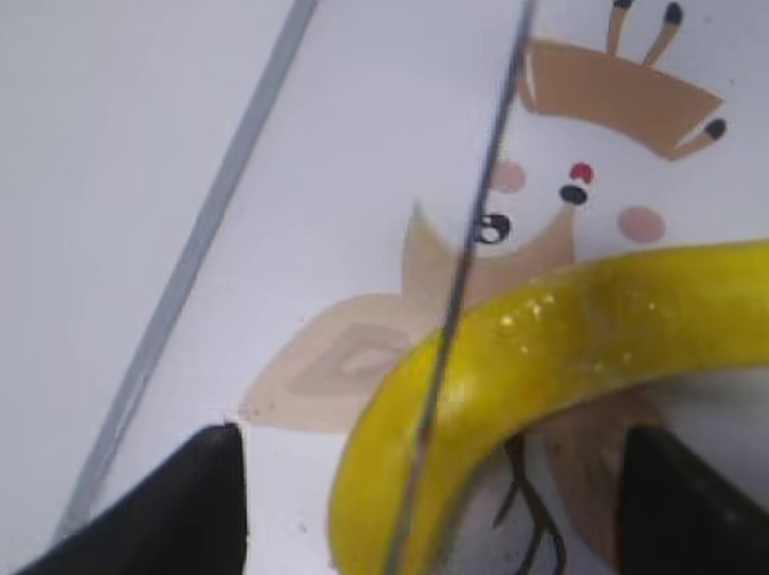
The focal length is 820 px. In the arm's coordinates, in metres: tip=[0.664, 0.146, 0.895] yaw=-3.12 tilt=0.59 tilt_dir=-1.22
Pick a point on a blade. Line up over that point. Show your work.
Blade: at (456, 297)
Where the gripper would land: (508, 465)
Error right in the image ≈ -0.014 m
Error up in the image ≈ 0.047 m
Image right, in the arm's axes = (cos(yaw), sin(yaw)) = (cos(-3.12), sin(-3.12)) = (-1.000, -0.022)
Image up, in the arm's axes = (-sin(yaw), cos(yaw)) = (0.022, -1.000)
Move = error right × image right + error up × image up = -0.014 × (-1.000, -0.022) + 0.047 × (0.022, -1.000) = (0.015, -0.047) m
New position = tip + move = (0.664, 0.146) + (0.015, -0.047) = (0.679, 0.099) m
Length of the move = √(0.015² + (-0.047)²) = 0.049 m
Lined up before moving (within 0.02 m)? 0.049 ≥ 0.02, so no
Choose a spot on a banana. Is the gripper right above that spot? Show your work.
Banana: at (628, 329)
Where the gripper would land: (508, 465)
Error right in the image ≈ 0.033 m
Error up in the image ≈ 0.033 m
Image right, in the arm's axes = (cos(yaw), sin(yaw)) = (cos(-3.12), sin(-3.12)) = (-1.000, -0.022)
Image up, in the arm's axes = (-sin(yaw), cos(yaw)) = (0.022, -1.000)
Move = error right × image right + error up × image up = 0.033 × (-1.000, -0.022) + 0.033 × (0.022, -1.000) = (-0.032, -0.034) m
New position = tip + move = (0.664, 0.146) + (-0.032, -0.034) = (0.632, 0.112) m
Length of the move = √((-0.032)² + (-0.034)²) = 0.047 m
Lined up (within 0.02 m)? 0.047 ≥ 0.02, so no
